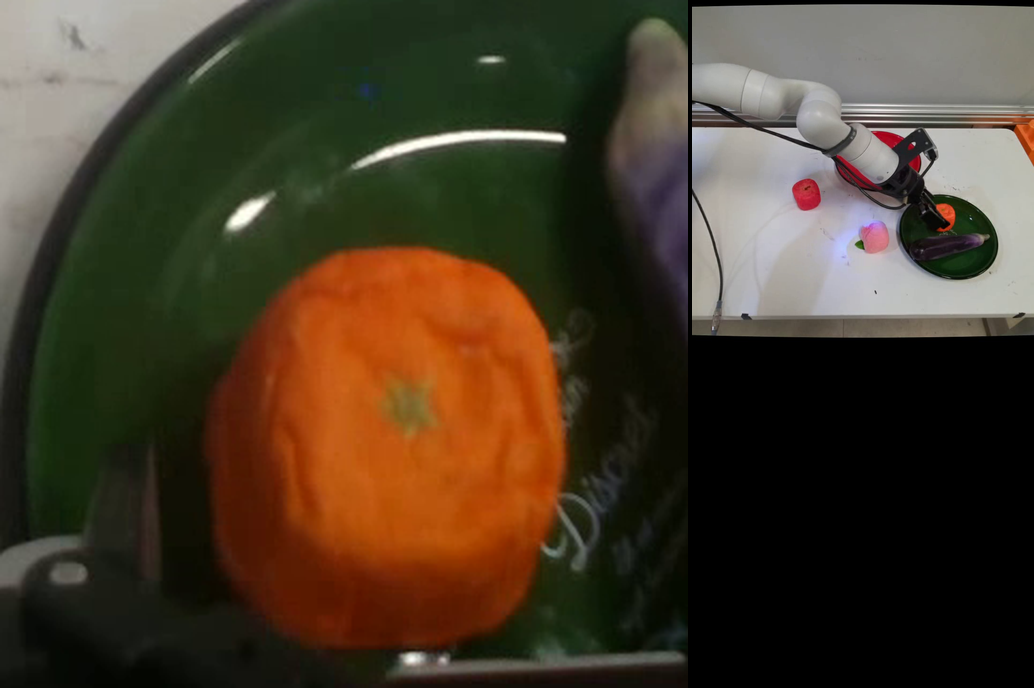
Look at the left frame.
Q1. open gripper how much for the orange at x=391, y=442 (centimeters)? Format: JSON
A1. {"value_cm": 5.9}

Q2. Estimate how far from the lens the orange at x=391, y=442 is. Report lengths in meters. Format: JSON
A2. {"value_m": 0.197}

